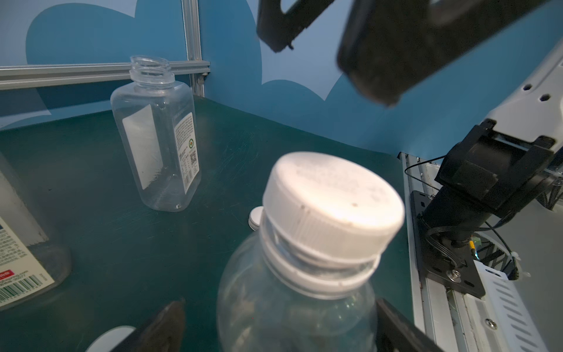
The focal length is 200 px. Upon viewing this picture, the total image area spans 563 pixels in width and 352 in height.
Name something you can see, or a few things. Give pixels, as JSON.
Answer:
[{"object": "white cap", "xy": [332, 198]}]

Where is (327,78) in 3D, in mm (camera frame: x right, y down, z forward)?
(129, -276, 512)

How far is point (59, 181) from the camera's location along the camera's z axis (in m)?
0.267

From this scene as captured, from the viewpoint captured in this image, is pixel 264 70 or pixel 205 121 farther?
pixel 264 70

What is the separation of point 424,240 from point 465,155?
0.116 metres

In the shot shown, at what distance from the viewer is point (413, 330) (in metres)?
0.070

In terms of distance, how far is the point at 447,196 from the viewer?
264 mm

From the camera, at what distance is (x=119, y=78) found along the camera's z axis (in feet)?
1.498

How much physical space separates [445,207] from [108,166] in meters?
0.496

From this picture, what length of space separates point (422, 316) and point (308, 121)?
0.498 m

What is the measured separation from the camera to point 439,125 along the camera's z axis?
1.499 ft

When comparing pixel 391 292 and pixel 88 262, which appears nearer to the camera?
pixel 88 262

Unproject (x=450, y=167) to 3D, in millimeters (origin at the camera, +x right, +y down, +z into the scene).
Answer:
(217, -29, 247)

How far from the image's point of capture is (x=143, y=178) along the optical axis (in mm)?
226

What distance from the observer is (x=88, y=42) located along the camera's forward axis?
16.80 inches

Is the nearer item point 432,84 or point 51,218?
point 51,218

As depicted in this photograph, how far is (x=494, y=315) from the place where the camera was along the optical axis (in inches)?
8.58
